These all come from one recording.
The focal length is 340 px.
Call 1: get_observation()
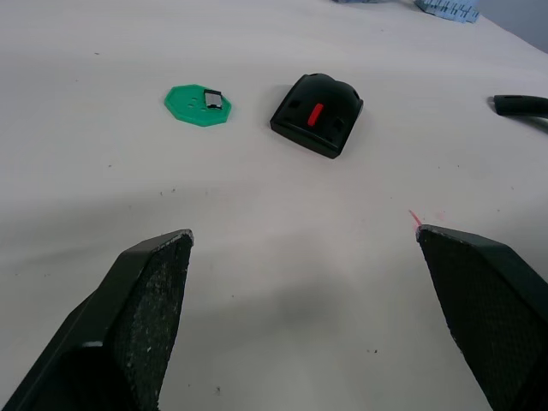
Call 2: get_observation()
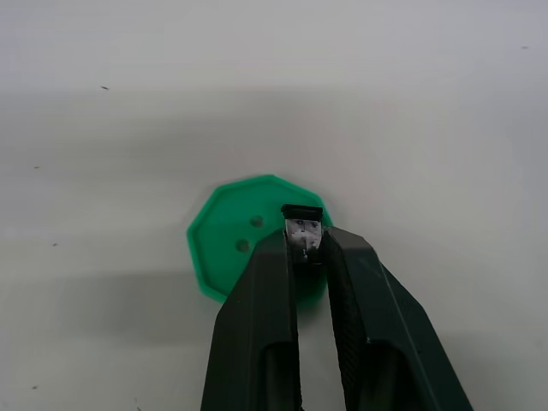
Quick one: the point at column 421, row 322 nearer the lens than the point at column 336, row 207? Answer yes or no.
Yes.
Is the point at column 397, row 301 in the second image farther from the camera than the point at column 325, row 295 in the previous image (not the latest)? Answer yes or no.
No.
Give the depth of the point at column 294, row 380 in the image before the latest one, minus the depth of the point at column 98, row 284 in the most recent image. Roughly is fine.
29 mm.
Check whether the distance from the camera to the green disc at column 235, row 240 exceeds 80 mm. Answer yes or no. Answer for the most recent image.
Yes.
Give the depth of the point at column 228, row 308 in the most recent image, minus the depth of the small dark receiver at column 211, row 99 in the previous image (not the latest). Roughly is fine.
-178 mm.
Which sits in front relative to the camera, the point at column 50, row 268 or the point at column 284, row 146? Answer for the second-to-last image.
The point at column 50, row 268.
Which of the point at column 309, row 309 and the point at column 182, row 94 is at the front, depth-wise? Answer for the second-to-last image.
The point at column 309, row 309.
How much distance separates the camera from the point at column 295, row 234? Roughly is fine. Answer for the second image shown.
99 mm.
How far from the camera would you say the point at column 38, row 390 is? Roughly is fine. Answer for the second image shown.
90 mm.
